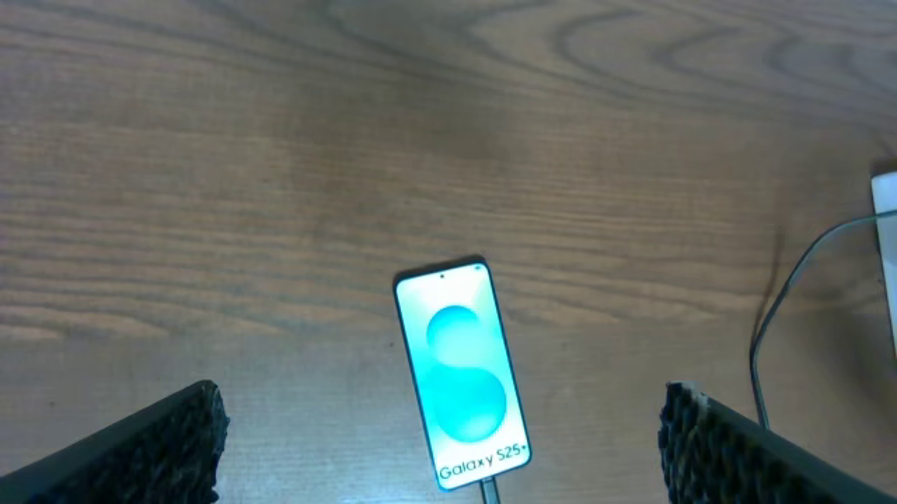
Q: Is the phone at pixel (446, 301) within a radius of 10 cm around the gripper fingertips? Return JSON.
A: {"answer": false}
